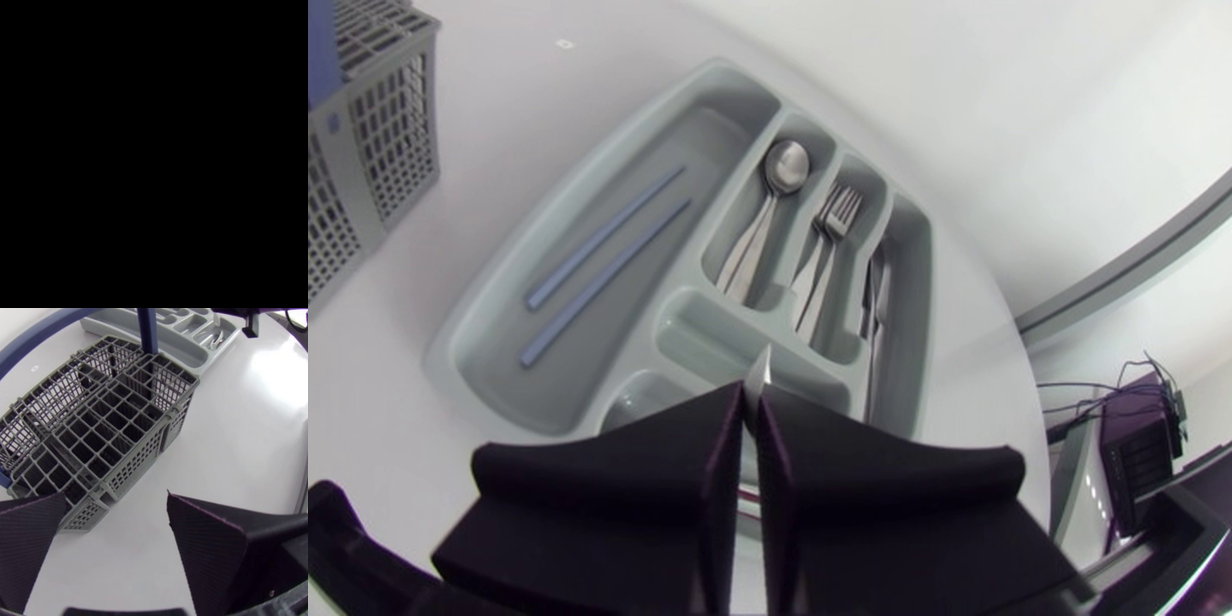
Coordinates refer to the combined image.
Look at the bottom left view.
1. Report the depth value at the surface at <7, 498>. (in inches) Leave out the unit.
9.8
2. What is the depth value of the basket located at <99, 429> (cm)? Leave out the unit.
18.0
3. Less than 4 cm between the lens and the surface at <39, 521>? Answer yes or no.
no
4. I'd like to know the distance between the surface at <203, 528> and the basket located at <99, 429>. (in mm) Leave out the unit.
144
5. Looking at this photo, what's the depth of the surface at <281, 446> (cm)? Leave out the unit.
31.6
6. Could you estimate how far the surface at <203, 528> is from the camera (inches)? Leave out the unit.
2.7
